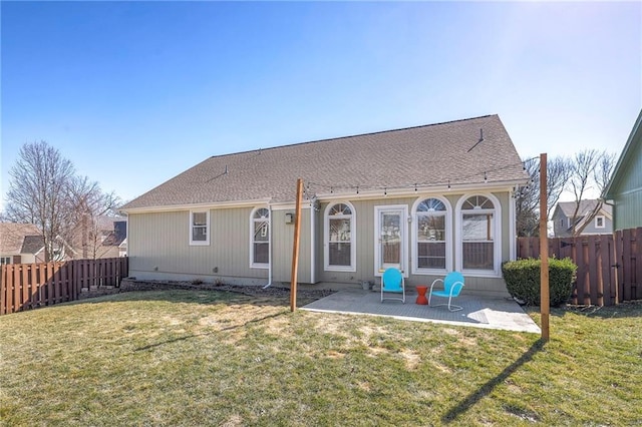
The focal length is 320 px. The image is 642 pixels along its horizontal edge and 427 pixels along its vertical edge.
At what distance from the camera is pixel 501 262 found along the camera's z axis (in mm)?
7988

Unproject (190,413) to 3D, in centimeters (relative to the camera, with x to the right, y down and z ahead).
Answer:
(-124, 190, 298)

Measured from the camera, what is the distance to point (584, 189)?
1020 inches

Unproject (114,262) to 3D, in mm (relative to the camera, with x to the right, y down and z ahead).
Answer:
(-8055, 1901, 12312)

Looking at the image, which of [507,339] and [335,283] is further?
[335,283]

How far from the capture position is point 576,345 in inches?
181

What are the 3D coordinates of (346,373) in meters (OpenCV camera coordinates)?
(0.30, 1.90, 3.73)

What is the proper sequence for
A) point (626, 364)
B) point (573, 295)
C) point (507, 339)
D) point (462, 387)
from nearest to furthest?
1. point (462, 387)
2. point (626, 364)
3. point (507, 339)
4. point (573, 295)

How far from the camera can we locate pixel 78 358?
4.37m

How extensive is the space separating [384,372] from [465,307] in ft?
13.2

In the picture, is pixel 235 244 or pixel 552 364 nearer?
pixel 552 364

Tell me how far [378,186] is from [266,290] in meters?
4.70

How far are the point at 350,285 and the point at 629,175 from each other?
1227 centimetres

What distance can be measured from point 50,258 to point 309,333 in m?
24.8

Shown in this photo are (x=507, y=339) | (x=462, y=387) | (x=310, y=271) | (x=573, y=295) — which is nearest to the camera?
(x=462, y=387)

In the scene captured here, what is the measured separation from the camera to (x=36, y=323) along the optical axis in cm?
666

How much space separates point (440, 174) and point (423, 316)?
4.42 meters

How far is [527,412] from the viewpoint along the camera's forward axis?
295 cm

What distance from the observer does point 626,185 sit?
12.8 m

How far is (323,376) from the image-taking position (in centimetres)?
366

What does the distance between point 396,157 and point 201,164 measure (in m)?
10.00

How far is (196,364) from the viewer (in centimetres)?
405

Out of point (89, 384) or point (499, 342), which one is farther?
point (499, 342)
